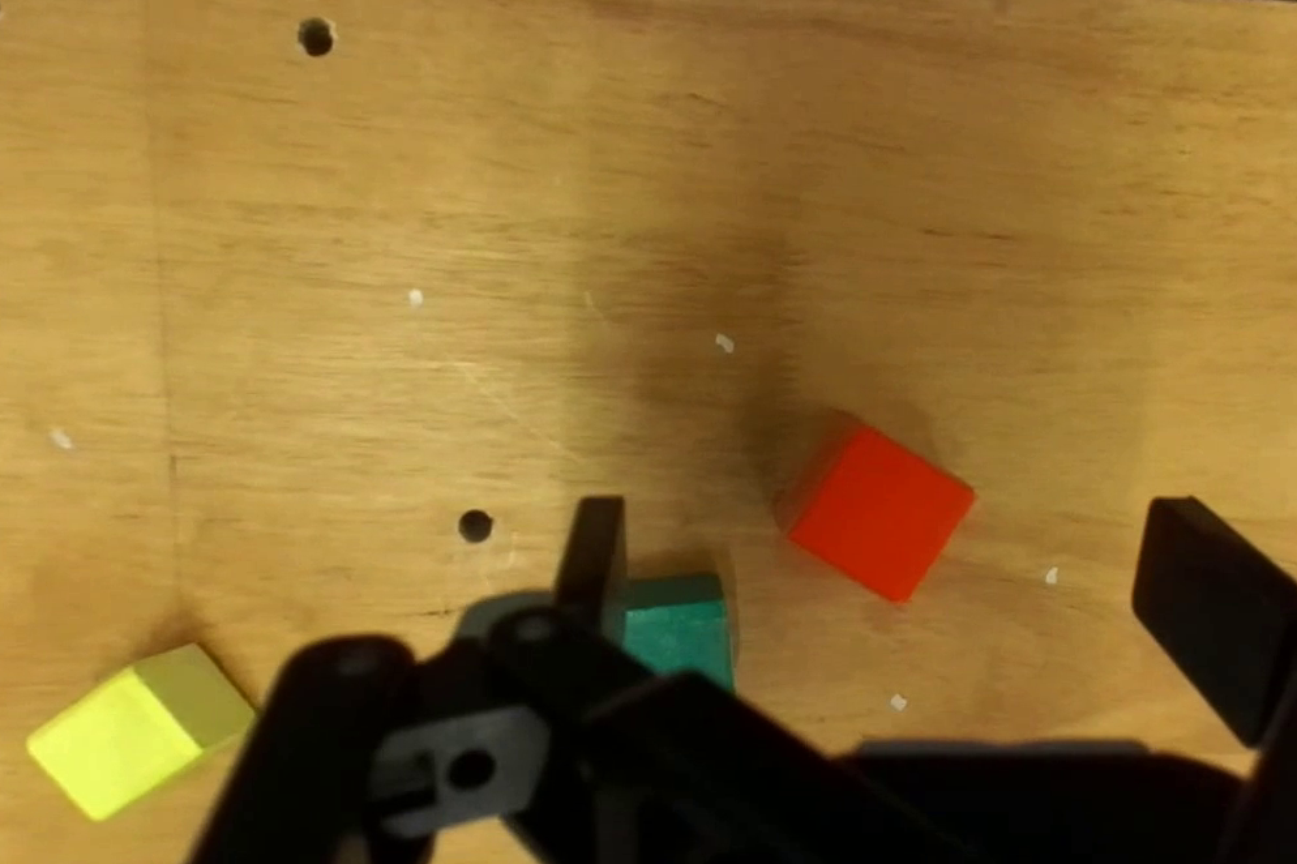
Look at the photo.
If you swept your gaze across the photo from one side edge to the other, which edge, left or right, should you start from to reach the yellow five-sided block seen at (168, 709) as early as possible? left
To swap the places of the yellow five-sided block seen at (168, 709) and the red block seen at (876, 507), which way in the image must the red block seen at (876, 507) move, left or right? left
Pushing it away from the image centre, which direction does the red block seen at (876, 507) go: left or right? right
